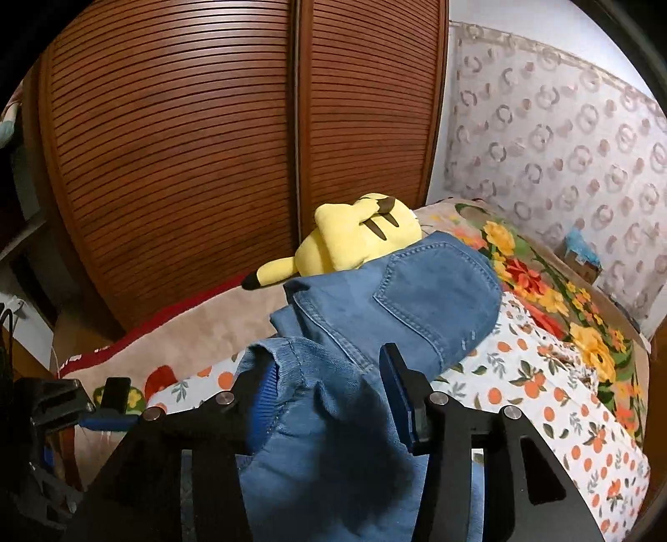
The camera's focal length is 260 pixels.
Range to pixel column 394, row 147? I need it in centimetres. Answer in a sentence.
=> Measured from the camera, pixel column 394, row 147 is 84.4 cm away.
Pixel column 166, row 119 — depth? I need it in centimetres. Answer in a sentence.
=> The camera's distance to pixel column 166, row 119 comes out to 35.6 cm.
what's the real distance pixel column 394, row 147 to pixel column 420, row 126
I need it in centimetres. Answer in a sentence.
=> The straight-line distance between pixel column 394, row 147 and pixel column 420, row 126 is 19.2 cm.
